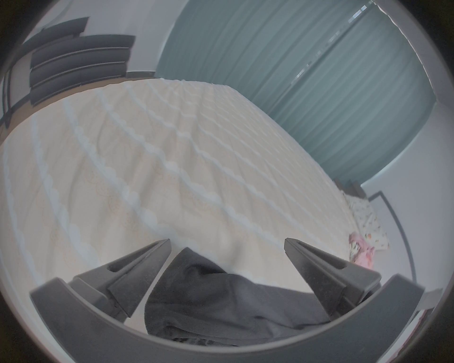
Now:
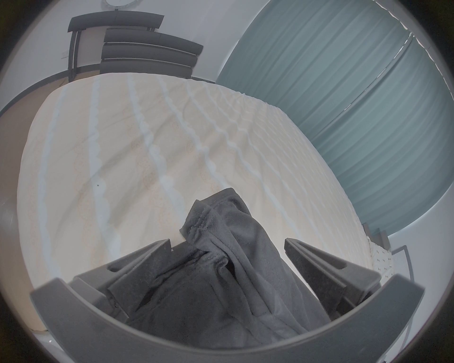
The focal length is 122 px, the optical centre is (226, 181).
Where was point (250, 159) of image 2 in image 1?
[201, 176]
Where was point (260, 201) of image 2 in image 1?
[226, 232]
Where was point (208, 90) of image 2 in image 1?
[134, 91]
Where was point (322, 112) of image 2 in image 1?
[274, 82]
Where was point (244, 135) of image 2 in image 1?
[188, 140]
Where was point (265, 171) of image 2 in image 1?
[223, 184]
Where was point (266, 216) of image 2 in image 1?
[238, 247]
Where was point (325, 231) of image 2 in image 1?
[304, 218]
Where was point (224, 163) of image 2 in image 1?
[167, 203]
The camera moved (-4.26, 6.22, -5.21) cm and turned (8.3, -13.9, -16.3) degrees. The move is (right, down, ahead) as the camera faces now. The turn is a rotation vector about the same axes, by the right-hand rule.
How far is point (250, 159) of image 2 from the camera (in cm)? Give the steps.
Match in image 1: (201, 176)
Lens distortion: small
Without the rotation = (201, 176) rotated by (-8.3, 13.9, 16.3) degrees = (230, 191)
Parallax in y = 191 - 159 = 32 px
Pixels from centre = 191 - 181 = 10 px
Depth = (focal length * move down - pixels from centre * move ahead) / parallax = (122 * 6.22 - 10 * (-5.21)) / 32 = (758.84 - (-52.1)) / 32 = 810.94 / 32 = 25.3 cm
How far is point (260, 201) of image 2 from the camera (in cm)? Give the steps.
Match in image 1: (226, 232)
Lens distortion: small
Without the rotation = (226, 232) rotated by (-8.3, 13.9, 16.3) degrees = (238, 257)
Parallax in y = 257 - 201 = 56 px
Pixels from centre = 257 - 181 = 76 px
Depth = (focal length * move down - pixels from centre * move ahead) / parallax = (122 * 6.22 - 76 * (-5.21)) / 56 = (758.84 - (-395.96)) / 56 = 1154.8 / 56 = 20.6 cm
